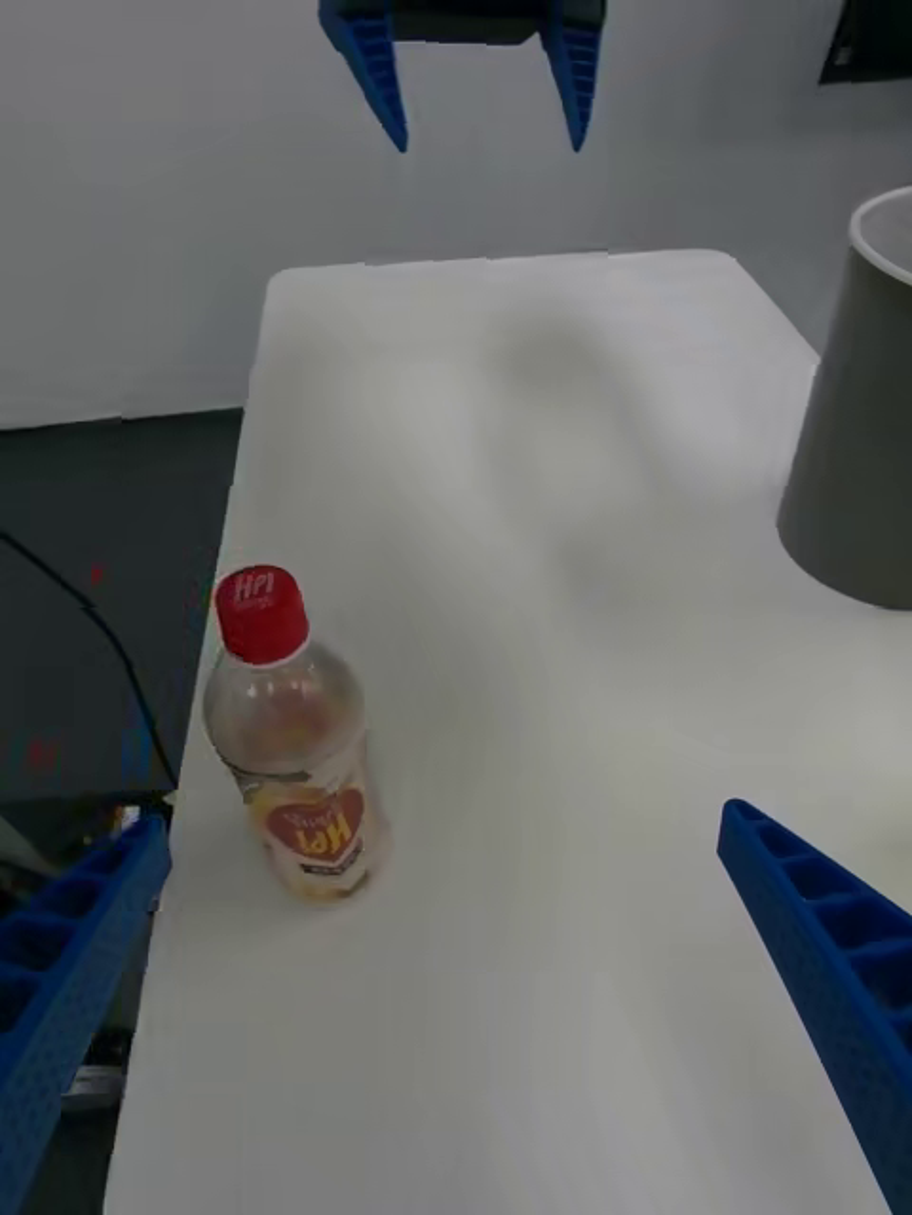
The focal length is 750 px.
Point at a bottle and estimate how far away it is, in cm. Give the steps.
Location: (293, 728)
Endpoints: (229, 764), (362, 699)
Span in the image = sqrt((362 - 229)^2 + (764 - 699)^2) = 148 px
Physical span ≈ 5.9 cm
Depth = focal length * physical span / span in the image = 750 * 5.9 / 148 = 29.9 cm
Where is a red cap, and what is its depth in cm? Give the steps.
Location: (255, 614)
Endpoints: (249, 566), (273, 662)
Span in the image = sqrt((273 - 249)^2 + (662 - 566)^2) = 99 px
Physical span ≈ 3.6 cm
Depth = focal length * physical span / span in the image = 750 * 3.6 / 99 = 27.3 cm
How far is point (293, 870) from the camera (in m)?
0.368
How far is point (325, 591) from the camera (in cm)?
55.8
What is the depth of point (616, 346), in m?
0.811
